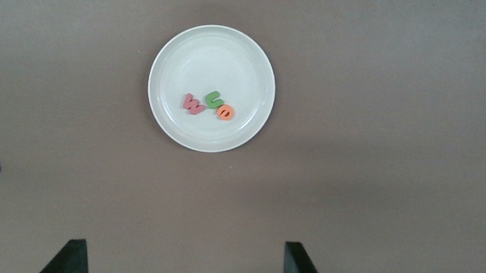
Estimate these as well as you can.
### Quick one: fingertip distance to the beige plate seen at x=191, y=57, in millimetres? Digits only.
403

